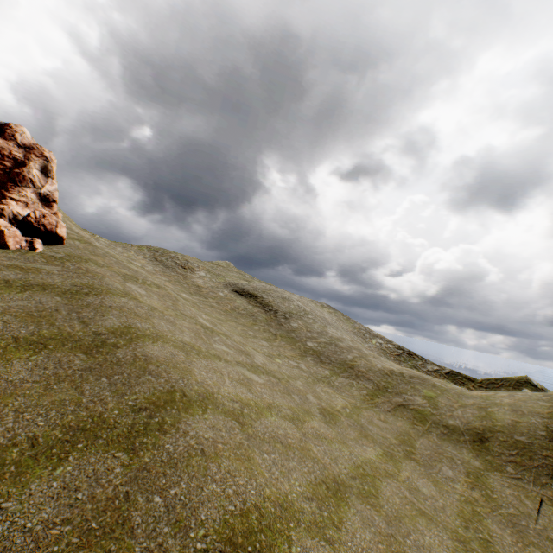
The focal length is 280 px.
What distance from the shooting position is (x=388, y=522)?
7727mm

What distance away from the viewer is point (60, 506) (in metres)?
4.22

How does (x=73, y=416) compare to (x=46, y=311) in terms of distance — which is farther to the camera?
(x=46, y=311)

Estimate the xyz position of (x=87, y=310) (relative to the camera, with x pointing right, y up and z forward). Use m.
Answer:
(-6.15, -1.11, 9.00)

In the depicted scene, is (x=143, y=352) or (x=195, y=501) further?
(x=143, y=352)

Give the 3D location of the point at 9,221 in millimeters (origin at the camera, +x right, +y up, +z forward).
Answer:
(-11463, 2352, 11852)

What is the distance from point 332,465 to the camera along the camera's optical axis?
8.84 metres

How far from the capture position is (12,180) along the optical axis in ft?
44.9

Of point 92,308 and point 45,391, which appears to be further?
point 92,308

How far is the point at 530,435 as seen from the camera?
14930 millimetres

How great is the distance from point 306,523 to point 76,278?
10893 millimetres

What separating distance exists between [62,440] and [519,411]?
2272 cm

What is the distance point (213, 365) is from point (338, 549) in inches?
249

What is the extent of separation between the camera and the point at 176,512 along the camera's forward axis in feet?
15.3

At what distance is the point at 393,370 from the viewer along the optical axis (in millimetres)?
22500

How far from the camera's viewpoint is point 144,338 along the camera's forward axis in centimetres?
885

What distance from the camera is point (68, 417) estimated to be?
18.2ft

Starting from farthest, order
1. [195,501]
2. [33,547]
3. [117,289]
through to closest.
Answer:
[117,289]
[195,501]
[33,547]

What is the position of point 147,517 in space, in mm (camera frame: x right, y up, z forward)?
(-2091, -3896, 4477)

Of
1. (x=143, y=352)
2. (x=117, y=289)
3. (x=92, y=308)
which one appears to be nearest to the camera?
(x=143, y=352)

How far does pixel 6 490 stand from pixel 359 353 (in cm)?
2410

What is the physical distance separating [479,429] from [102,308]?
2015 centimetres

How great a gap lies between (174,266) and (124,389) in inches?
1285
